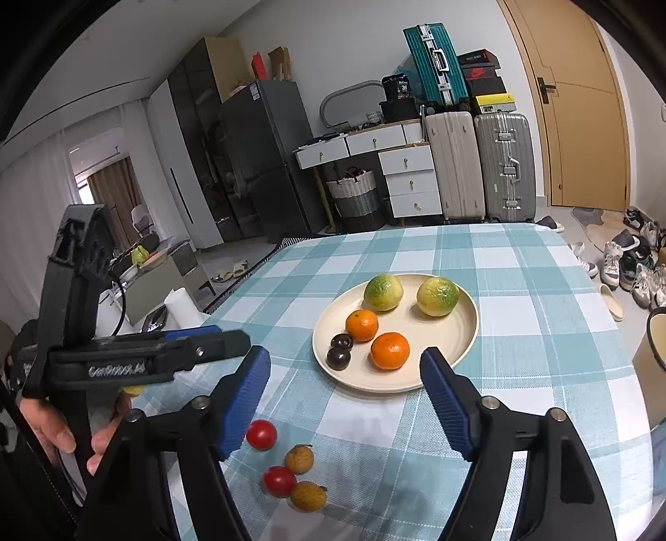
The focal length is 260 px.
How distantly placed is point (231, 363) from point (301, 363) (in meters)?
0.12

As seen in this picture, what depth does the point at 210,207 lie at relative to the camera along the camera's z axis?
2682 mm

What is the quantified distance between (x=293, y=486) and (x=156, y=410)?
0.914 ft

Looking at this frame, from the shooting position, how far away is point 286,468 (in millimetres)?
176

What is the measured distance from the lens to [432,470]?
0.16 meters

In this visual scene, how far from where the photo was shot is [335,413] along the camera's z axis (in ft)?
0.79

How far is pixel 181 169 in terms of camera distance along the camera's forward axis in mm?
2453

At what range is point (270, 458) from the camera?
0.675 feet

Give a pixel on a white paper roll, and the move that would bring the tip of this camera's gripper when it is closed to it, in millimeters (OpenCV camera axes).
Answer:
[181,308], offset (-438, 18, 450)

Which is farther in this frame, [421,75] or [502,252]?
[421,75]

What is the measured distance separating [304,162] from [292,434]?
6.537 feet

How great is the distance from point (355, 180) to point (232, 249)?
5.625 ft

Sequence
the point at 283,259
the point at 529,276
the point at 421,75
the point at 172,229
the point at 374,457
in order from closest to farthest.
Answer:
the point at 374,457, the point at 529,276, the point at 283,259, the point at 421,75, the point at 172,229

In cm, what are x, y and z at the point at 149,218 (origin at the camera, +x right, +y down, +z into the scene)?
(-293.2, -103.9, 289.9)

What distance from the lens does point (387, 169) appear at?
1.65m

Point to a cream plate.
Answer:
(458, 336)

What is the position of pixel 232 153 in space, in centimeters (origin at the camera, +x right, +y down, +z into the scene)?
(-107.8, -129.2, 203.7)

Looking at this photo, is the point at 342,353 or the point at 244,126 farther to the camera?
the point at 244,126

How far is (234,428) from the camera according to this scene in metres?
0.07
